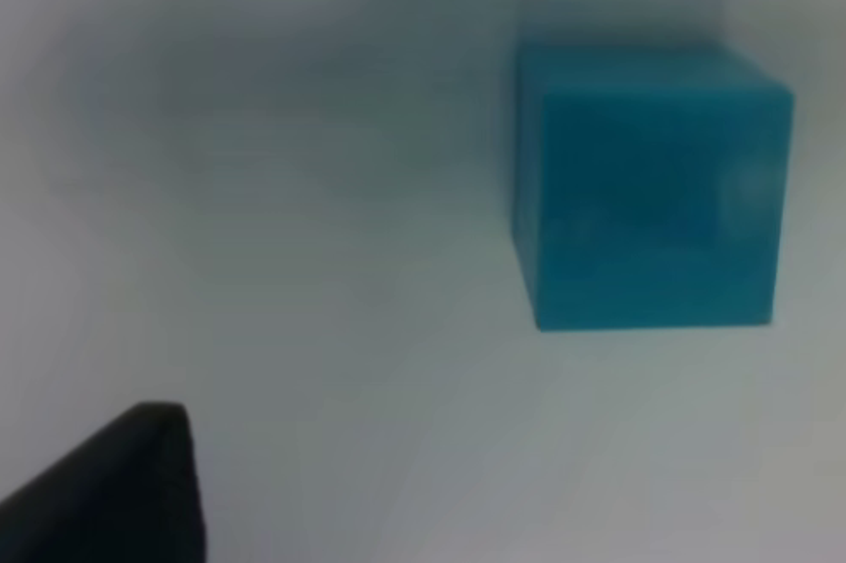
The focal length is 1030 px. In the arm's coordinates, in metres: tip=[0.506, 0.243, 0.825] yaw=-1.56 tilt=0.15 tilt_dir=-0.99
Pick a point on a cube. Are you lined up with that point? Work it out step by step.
Cube: pixel (654, 185)
Spot straight below the gripper: (537, 289)
Error right in the image ≈ 0.018 m
Error up in the image ≈ 0.016 m
Image right, in the arm's axes = (cos(yaw), sin(yaw)) = (cos(-1.56), sin(-1.56)) = (0.011, -1.000)
Image up, in the arm's axes = (-sin(yaw), cos(yaw)) = (1.000, 0.011)
Move = error right * image right + error up * image up = 0.018 * (0.011, -1.000) + 0.016 * (1.000, 0.011) = (0.016, -0.018) m
New position = tip + move = (0.506, 0.243) + (0.016, -0.018) = (0.522, 0.225) m
Distance to move = sqrt(0.016^2 + (-0.018)^2) = 0.024 m
Lined up (within 0.02 m)? 0.024 >= 0.02, so no
